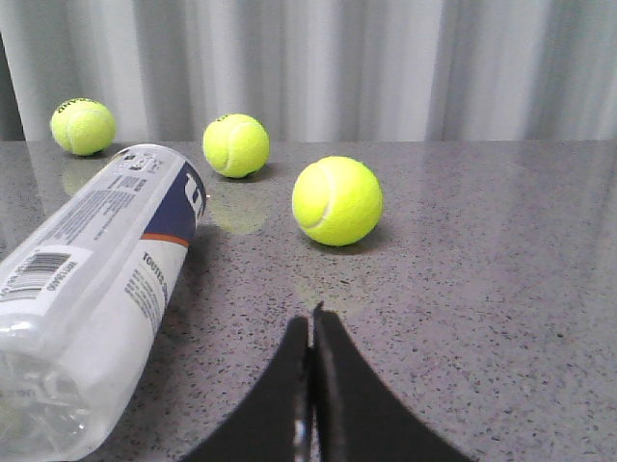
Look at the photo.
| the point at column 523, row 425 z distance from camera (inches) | 8.2 |
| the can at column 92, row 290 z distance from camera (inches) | 7.2 |
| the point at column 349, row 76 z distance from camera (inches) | 25.0 |
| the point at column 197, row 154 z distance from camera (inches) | 22.8 |
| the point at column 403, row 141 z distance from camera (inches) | 26.2 |
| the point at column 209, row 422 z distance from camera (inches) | 8.2 |
